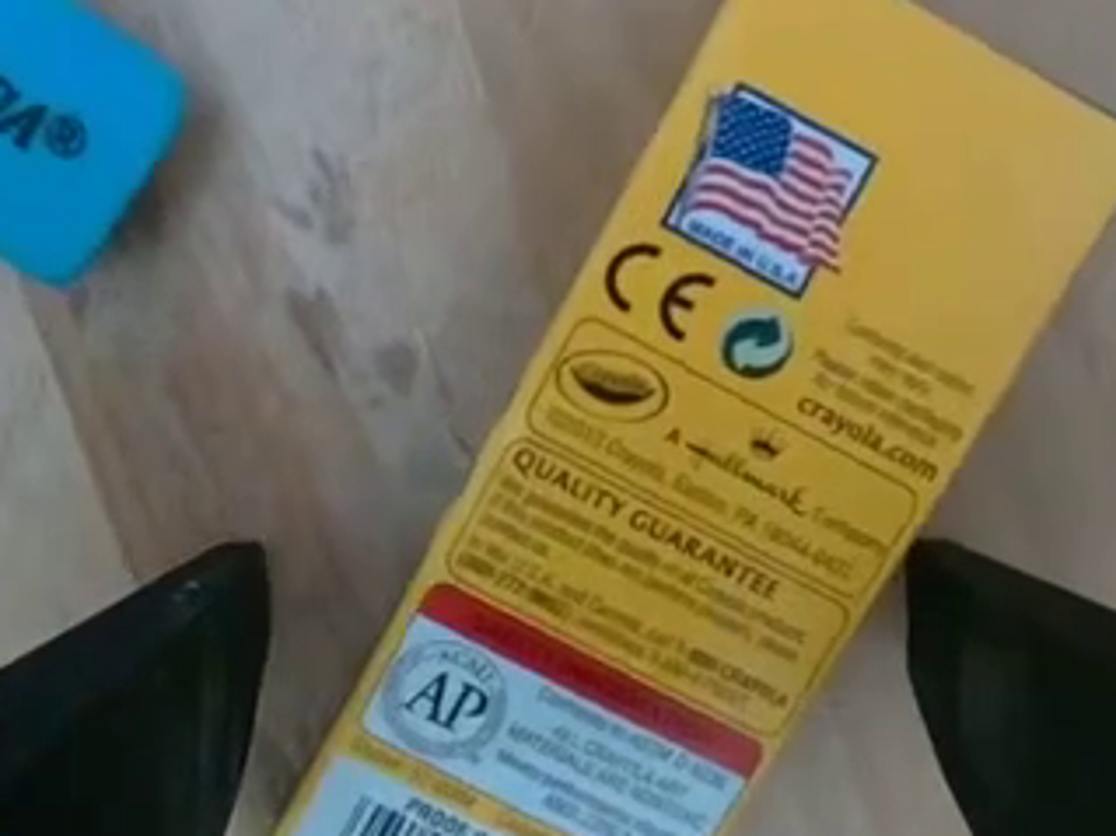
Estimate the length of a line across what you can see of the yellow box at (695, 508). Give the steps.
True span ≈ 3.6 cm
Edge pixels: (511, 407), (867, 602)
Span in pixels = √((867 - 511)² + (602 - 407)²) = 406 px
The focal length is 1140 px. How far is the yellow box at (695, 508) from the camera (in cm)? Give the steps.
Distance = focal length × true span / span in pixels = 1140 × 3.6 / 406 = 10.1 cm
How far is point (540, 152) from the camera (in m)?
0.100
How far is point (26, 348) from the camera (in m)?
0.102
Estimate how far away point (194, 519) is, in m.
0.105
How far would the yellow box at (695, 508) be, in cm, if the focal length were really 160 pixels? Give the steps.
Distance = focal length × true span / span in pixels = 160 × 3.6 / 406 = 1.4 cm
